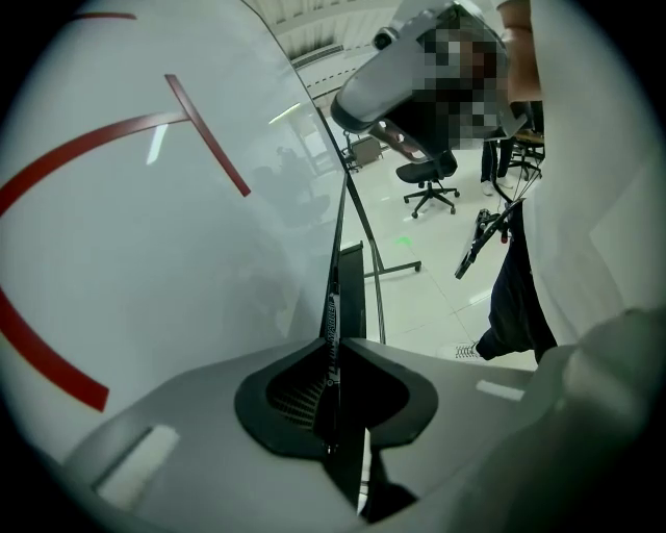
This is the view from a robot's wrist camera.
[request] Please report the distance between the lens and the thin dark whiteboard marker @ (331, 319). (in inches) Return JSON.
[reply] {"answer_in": 4.5}
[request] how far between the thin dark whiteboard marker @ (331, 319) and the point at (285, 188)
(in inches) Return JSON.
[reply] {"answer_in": 5.7}
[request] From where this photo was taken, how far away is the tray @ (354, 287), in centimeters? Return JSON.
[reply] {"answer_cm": 19.5}
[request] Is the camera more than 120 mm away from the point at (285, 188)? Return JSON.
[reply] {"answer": true}
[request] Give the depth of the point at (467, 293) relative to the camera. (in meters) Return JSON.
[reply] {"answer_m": 0.817}
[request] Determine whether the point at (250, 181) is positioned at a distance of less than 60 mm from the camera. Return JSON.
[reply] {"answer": false}
